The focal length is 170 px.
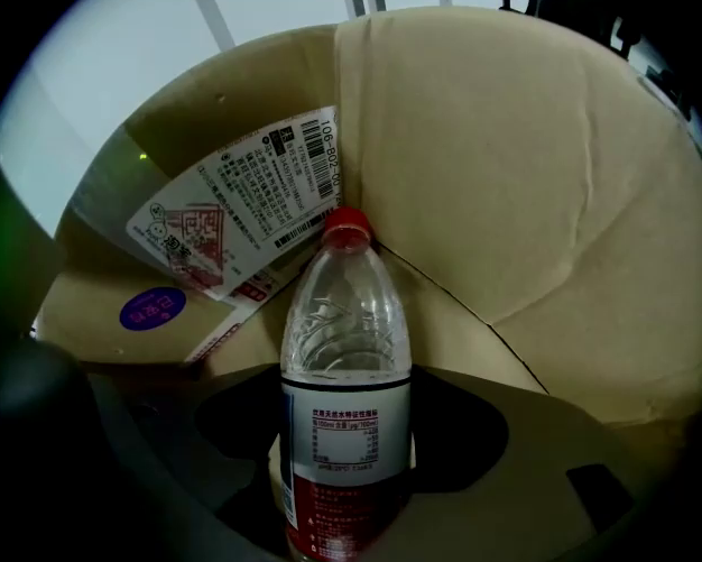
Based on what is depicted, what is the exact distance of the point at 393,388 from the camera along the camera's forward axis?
7.0 cm

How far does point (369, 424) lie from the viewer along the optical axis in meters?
0.06

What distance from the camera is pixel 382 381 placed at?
6.9 cm

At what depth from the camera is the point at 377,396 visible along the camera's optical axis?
0.07 meters

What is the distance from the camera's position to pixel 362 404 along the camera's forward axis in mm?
65

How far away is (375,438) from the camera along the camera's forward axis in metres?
0.06

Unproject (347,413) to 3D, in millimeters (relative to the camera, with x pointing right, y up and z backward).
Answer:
(-2, -58, -63)

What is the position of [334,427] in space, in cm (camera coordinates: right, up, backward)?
(-0.7, -6.4, -6.0)

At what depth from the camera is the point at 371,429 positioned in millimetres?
61

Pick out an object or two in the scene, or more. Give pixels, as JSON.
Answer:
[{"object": "brown cardboard box", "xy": [499, 183]}]

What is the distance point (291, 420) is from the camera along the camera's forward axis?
0.06 m
